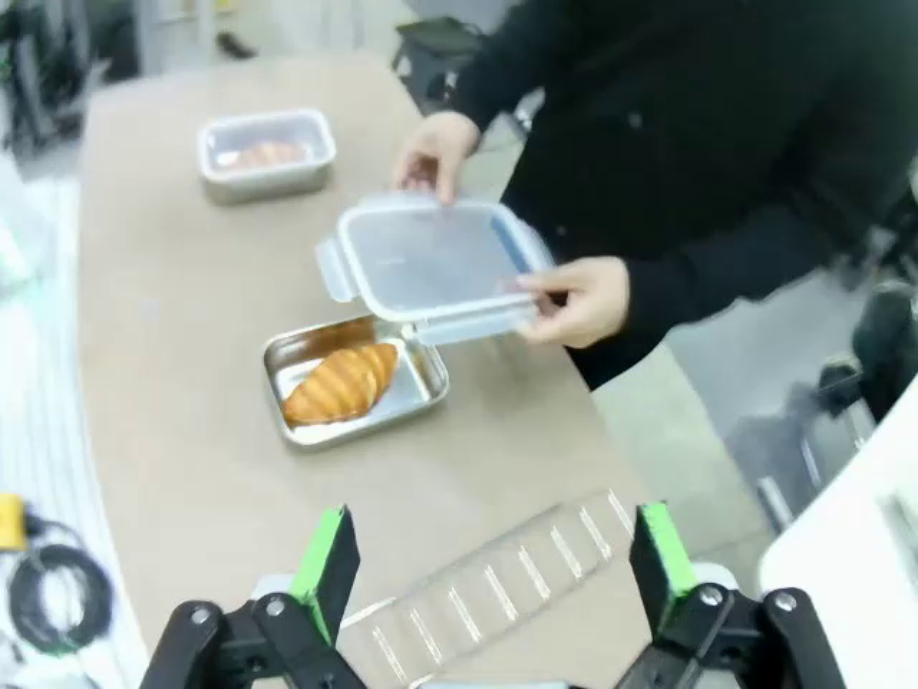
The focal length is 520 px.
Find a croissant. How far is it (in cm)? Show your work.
Position in the image: (342, 388)
Endpoints: (291, 393), (391, 376)
Size in pixels = √((391 - 291)² + (393 - 376)²) = 101 px
Real size ≈ 11.2 cm
Depth = focal length × real size / size in pixels = 520 × 11.2 / 101 = 57.7 cm
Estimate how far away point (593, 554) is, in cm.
54.4
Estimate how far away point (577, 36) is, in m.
0.528
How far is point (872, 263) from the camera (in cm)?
254.3
